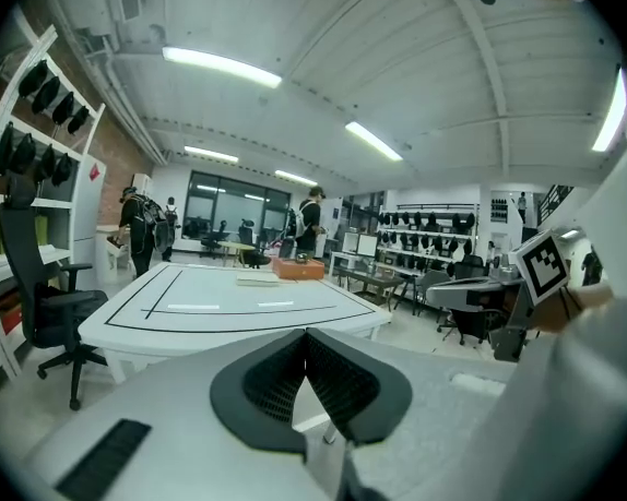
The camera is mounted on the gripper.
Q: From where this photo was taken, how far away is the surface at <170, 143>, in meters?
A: 2.928 m.
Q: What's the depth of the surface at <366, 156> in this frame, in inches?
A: 123.6 in.
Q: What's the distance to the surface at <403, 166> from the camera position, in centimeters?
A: 316.2 cm.
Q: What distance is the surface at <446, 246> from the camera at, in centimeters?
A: 257.6 cm.
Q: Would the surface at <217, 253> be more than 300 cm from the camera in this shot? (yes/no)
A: Yes.
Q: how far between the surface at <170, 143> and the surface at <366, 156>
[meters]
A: 4.868 m.
